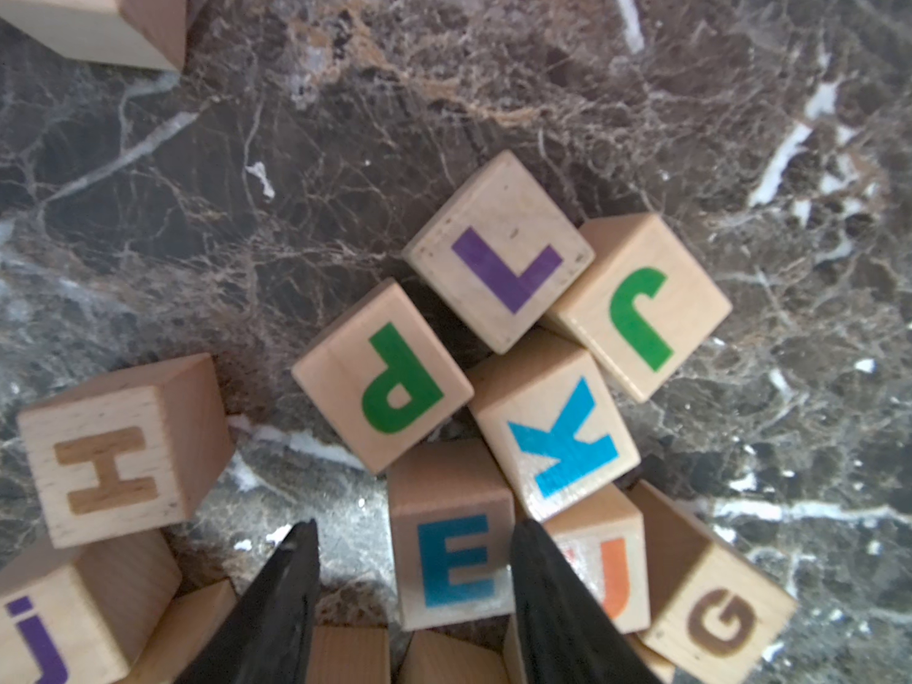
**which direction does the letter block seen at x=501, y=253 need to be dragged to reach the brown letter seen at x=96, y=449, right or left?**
Left.

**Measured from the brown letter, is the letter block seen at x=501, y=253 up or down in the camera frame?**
Up.

